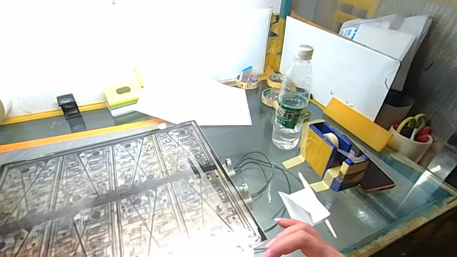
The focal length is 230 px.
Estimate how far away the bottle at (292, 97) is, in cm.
49.0
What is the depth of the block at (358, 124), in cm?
59.5
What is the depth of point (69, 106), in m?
0.620
